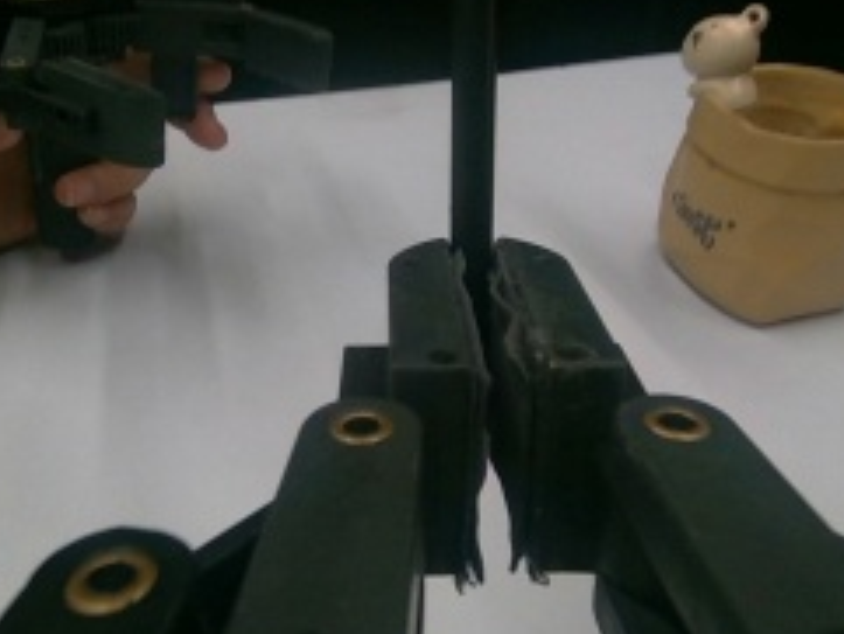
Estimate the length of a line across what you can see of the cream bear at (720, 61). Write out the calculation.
Physical span ~ 3.0 cm
Opposite edges: (715, 97), (728, 14)
Apparent span = sqrt((728 - 715)**2 + (97 - 14)**2) = 84 px
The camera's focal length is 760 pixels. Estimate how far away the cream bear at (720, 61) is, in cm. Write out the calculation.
Distance from the camera = focal length * physical span / apparent span = 760 * 3.0 / 84 = 27.1 cm
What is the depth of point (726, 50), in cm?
27.4
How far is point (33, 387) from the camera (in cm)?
26.5
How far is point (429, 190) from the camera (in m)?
0.388
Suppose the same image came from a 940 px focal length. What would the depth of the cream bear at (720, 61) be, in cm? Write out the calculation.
Distance from the camera = focal length * physical span / apparent span = 940 * 3.0 / 84 = 33.6 cm
